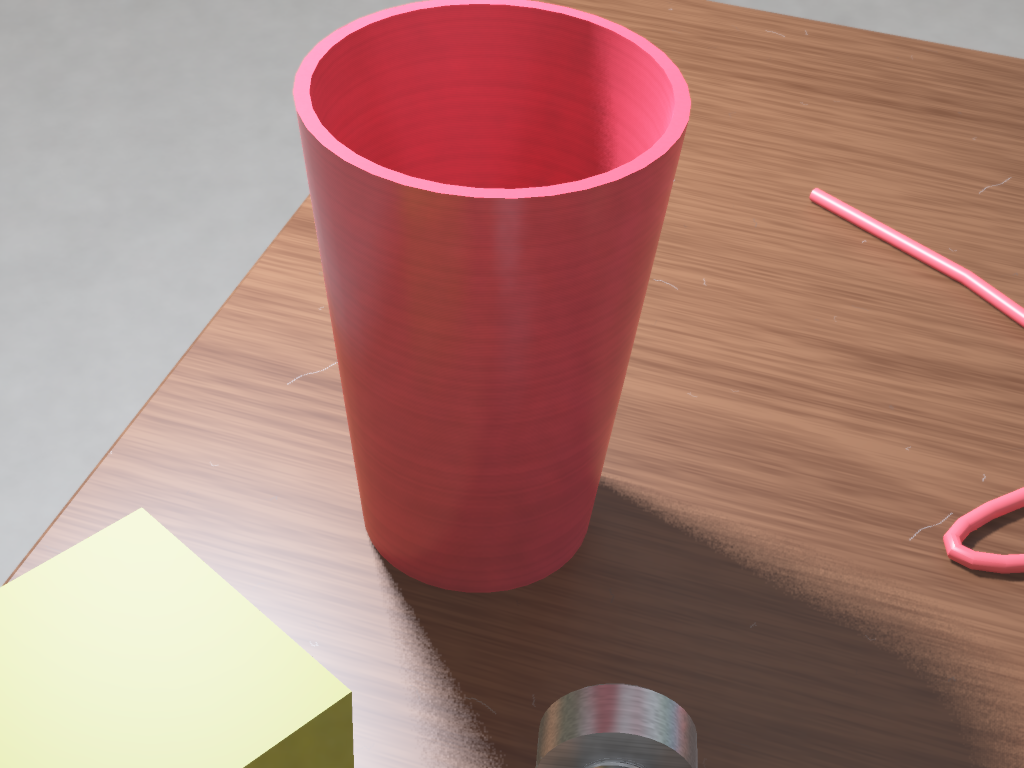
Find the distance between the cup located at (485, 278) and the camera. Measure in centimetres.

29.8 cm

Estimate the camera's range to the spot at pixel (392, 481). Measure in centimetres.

34.8 cm

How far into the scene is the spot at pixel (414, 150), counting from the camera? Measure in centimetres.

35.4 cm

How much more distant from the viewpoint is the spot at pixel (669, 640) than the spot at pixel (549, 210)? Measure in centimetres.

6.8 cm

